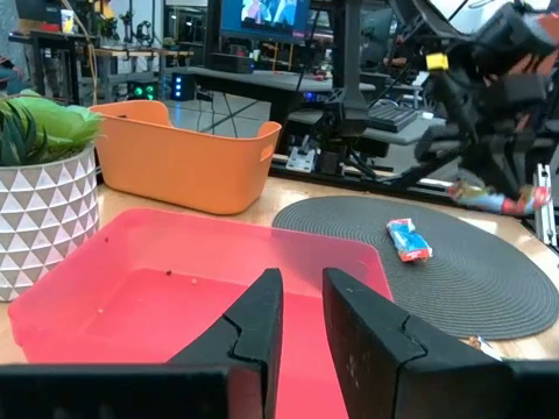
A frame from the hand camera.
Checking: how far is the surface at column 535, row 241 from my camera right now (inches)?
Depth: 25.2in.
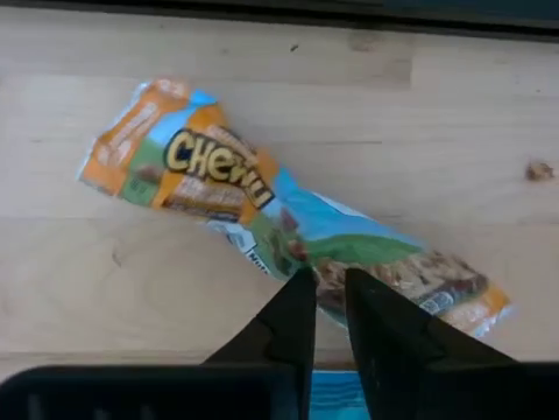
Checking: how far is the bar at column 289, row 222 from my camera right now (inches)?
Depth: 4.5in.
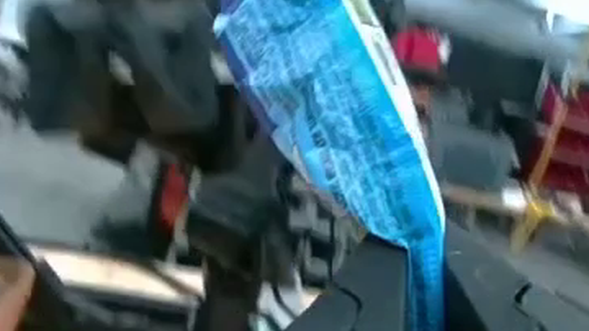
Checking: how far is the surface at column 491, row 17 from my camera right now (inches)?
Depth: 169.4in.
